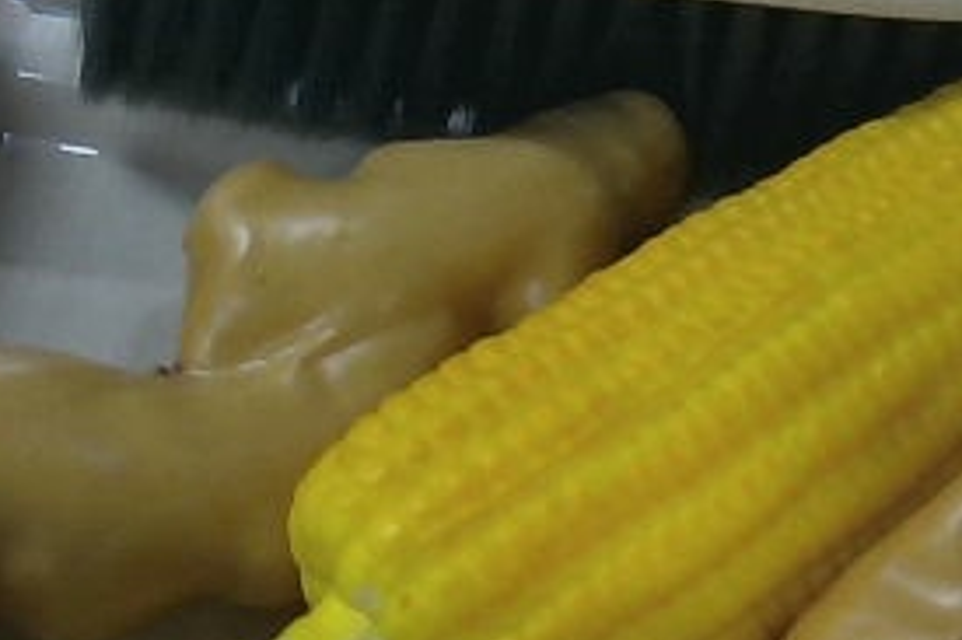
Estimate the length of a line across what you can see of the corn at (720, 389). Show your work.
True span: about 4.4 cm
Endpoints: (625, 258), (846, 561)
Span in pixels = sqrt((846 - 625)^2 + (561 - 258)^2) = 375 px
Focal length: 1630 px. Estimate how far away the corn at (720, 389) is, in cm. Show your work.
Depth = focal length * true span / span in pixels = 1630 * 4.4 / 375 = 19.1 cm
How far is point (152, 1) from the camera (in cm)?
24.8
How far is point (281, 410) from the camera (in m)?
0.197
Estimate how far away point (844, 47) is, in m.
0.235
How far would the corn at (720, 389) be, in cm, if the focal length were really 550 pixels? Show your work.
Depth = focal length * true span / span in pixels = 550 * 4.4 / 375 = 6.5 cm
